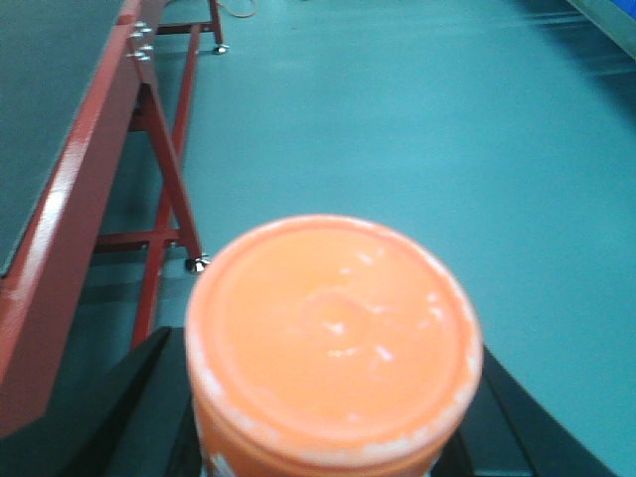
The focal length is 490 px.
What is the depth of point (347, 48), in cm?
237.2
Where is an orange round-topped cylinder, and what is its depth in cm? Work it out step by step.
Position in the image: (333, 339)
Endpoints: (186, 345), (482, 345)
Size in the image = 482 - 186 = 296 px
Actual size ≈ 5.2 cm
Distance = focal length × actual size / size in the image = 490 × 5.2 / 296 = 8.6 cm
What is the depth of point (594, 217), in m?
1.523
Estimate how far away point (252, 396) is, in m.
0.078
